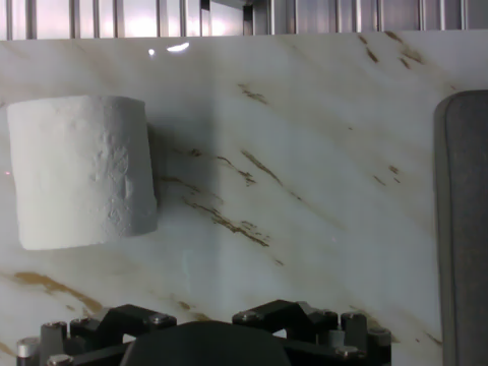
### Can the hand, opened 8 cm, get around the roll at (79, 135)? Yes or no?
no

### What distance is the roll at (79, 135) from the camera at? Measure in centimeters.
32.3 cm

